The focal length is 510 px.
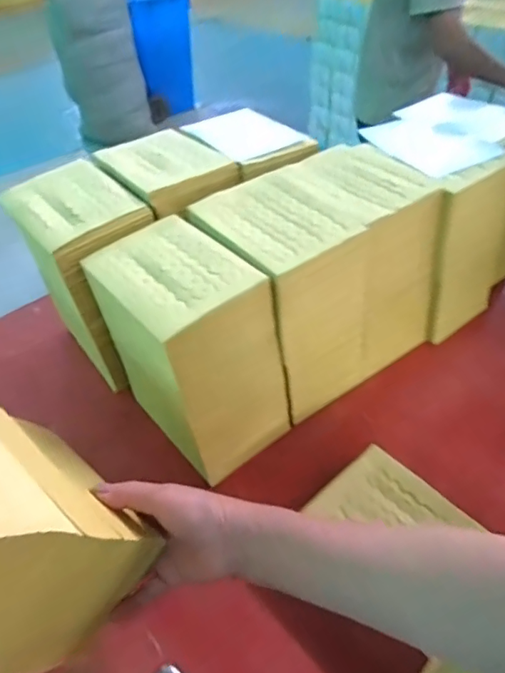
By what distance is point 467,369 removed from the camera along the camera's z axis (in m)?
0.66

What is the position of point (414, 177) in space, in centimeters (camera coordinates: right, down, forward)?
(17.8, -17.4, 55.6)

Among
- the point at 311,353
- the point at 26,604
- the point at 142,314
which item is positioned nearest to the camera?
the point at 26,604

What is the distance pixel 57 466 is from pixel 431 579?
0.948 ft

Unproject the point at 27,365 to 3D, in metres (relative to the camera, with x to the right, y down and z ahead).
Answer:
(-0.300, 0.039, 0.674)

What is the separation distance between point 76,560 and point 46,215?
368 mm

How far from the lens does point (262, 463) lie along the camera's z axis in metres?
0.58

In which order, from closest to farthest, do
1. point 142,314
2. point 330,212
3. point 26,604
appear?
point 26,604
point 142,314
point 330,212

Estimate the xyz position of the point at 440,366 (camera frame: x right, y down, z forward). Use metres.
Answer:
(0.249, 0.039, 0.669)

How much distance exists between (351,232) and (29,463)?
0.34m

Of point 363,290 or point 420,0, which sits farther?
point 420,0

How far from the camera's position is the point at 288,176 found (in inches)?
22.91

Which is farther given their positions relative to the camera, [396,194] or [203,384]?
[396,194]

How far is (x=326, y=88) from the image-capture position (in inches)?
103.33

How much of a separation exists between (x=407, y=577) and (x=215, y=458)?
0.23 meters

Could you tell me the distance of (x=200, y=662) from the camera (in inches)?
16.55

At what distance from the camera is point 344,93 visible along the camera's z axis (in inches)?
101.06

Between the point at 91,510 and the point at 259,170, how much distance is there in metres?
0.42

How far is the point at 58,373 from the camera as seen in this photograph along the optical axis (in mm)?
668

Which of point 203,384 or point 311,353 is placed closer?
point 203,384

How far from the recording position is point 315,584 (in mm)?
362

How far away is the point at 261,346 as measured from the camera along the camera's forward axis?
50.5cm

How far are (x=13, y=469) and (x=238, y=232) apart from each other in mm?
294
